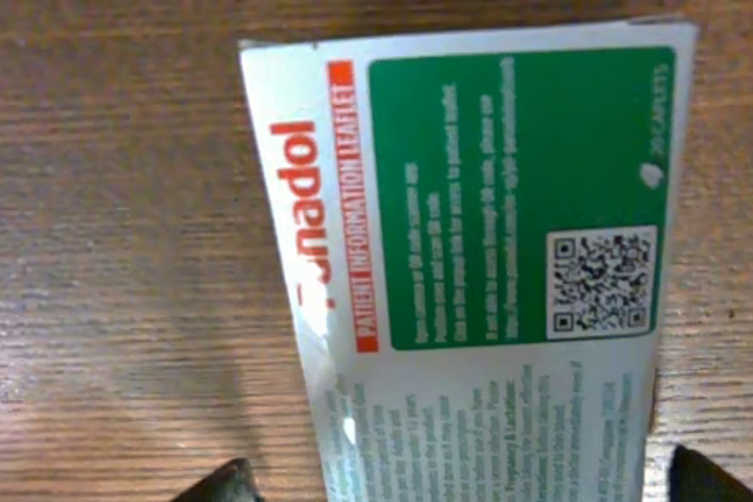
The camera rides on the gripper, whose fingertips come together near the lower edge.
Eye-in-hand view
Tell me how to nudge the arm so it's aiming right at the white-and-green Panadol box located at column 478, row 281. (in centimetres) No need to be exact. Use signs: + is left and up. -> (-1, 5)
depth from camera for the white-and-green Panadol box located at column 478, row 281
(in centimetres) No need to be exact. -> 7
